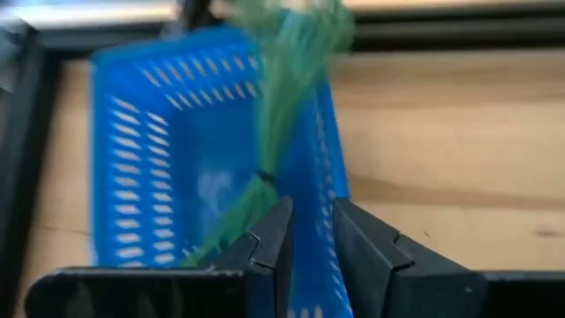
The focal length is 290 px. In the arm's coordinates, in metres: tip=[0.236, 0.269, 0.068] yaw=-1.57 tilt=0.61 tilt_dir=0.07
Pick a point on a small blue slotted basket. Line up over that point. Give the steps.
Small blue slotted basket: pixel (175, 87)
Going straight down, the gripper lands at: (307, 220)
Offset right in the image: about -0.080 m
Offset up in the image: about 0.078 m
Image right, in the arm's axes = (cos(yaw), sin(yaw)) = (cos(-1.57), sin(-1.57)) = (0.001, -1.000)
Image up, in the arm's axes = (-sin(yaw), cos(yaw)) = (1.000, 0.001)
Move = offset right * image right + offset up * image up = -0.080 * (0.001, -1.000) + 0.078 * (1.000, 0.001) = (0.078, 0.080) m
New position = tip + move = (0.236, 0.269) + (0.078, 0.080) = (0.314, 0.349) m
Distance to move = sqrt(0.078^2 + 0.080^2) = 0.112 m
Already lined up (within 0.02 m)? 0.112 >= 0.02, so no
